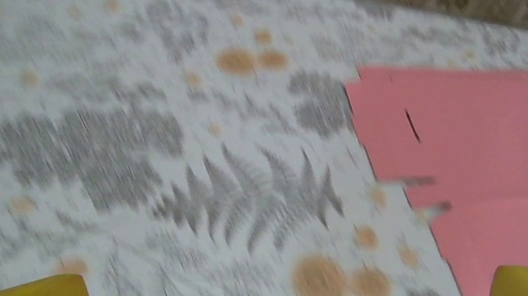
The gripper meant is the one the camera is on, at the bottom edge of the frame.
Operator: What's the along-axis gap between the gripper tips and the paper box at column 502, row 174?
A) 7 in B) 17 in C) 11 in D) 28 in
Robot: C) 11 in
Operator: is the paper box at column 502, row 174 on the gripper's right side
A) No B) Yes
Robot: B) Yes
